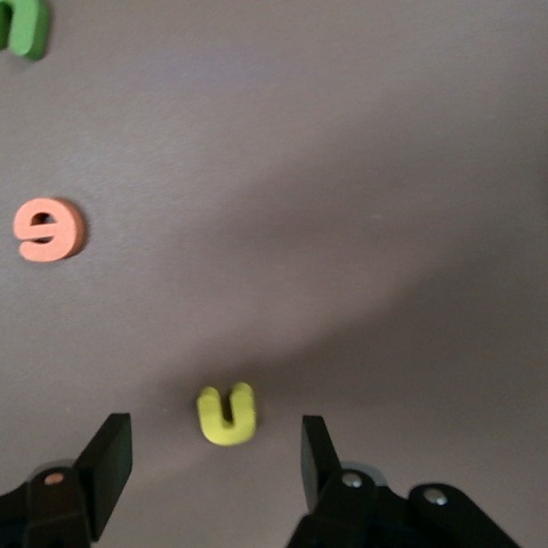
**Question:** how far is the orange round letter away from the gripper tips
In centimeters, please. Answer in JSON.
**Answer:** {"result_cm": 10.7}

